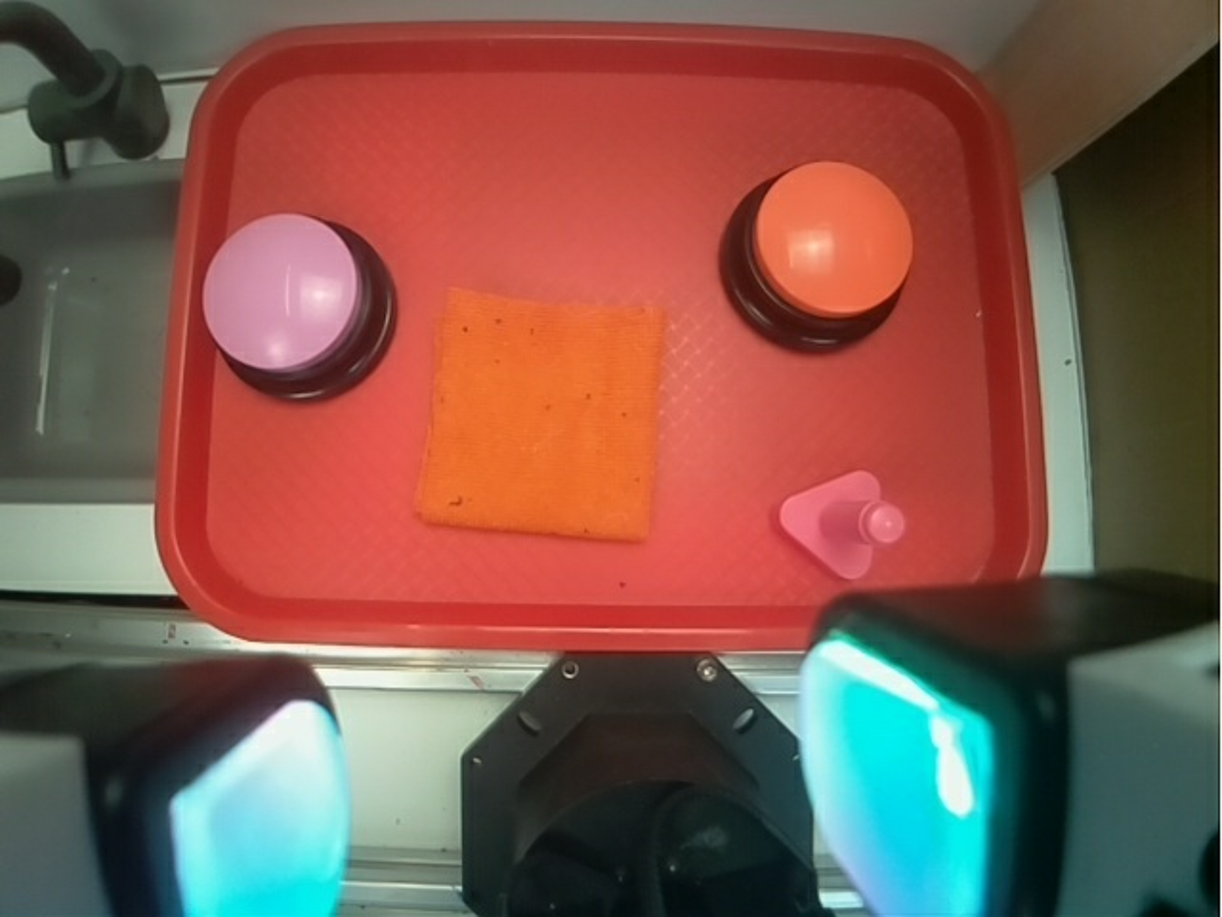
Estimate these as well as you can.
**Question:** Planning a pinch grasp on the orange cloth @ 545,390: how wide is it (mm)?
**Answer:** 101 mm

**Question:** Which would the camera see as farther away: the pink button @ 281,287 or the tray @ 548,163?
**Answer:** the tray

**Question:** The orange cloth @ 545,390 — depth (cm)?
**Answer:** It's roughly 28.5 cm from the lens.

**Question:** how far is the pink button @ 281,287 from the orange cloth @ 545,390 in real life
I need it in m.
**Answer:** 0.122 m

